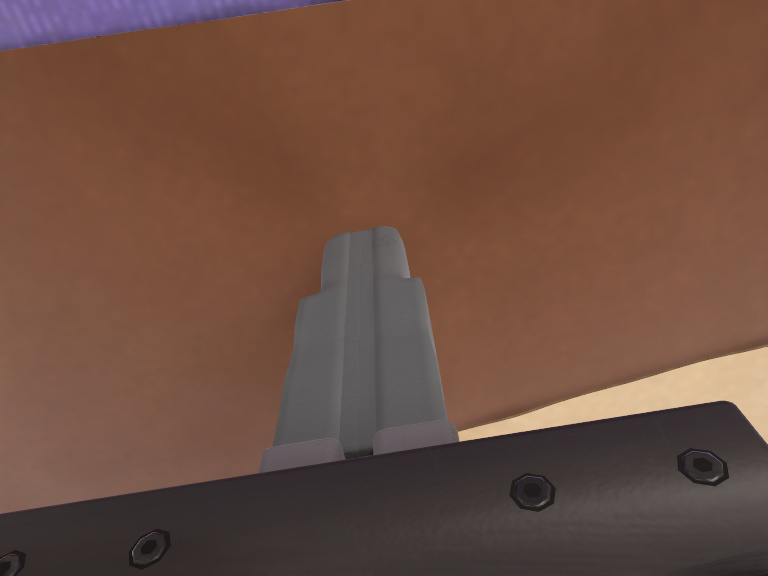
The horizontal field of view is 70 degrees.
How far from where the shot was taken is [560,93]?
156mm

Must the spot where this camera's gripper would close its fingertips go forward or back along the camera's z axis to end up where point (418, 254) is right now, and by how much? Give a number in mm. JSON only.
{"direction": "forward", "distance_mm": 29}

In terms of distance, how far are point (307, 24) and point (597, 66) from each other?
0.263 feet

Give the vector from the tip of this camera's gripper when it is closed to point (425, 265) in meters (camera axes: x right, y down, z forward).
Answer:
(0.017, -0.004, 0.031)

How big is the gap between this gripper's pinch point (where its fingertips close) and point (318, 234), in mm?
33

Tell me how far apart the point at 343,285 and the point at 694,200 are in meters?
0.123

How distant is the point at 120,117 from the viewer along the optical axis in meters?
0.157

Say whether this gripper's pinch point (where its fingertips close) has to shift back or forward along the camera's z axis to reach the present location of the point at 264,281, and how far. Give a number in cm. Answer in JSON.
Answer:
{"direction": "forward", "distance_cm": 3.3}

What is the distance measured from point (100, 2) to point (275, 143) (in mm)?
56

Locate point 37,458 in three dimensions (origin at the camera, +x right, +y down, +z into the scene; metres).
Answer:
(-0.144, 0.071, 0.229)

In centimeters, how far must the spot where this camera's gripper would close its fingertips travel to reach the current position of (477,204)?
4.5

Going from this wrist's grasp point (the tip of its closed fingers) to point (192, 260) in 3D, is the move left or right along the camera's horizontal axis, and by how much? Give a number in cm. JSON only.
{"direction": "left", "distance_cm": 6.0}

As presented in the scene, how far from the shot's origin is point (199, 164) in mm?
165

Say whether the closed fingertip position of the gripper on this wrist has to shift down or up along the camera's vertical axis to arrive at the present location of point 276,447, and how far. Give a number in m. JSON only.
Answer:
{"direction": "down", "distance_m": 0.028}

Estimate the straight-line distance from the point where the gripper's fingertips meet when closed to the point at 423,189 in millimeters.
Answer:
35

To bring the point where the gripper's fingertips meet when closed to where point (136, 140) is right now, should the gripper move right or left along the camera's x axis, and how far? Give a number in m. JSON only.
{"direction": "left", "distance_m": 0.069}

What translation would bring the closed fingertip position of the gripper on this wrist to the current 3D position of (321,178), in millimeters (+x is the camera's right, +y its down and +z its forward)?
(-16, -29, 14)

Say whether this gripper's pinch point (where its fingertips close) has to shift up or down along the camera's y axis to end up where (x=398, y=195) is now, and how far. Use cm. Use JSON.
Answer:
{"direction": "up", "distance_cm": 2.5}

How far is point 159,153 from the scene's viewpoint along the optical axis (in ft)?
0.535

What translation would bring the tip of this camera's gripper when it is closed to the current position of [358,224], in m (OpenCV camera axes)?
(-0.005, -0.016, 0.023)
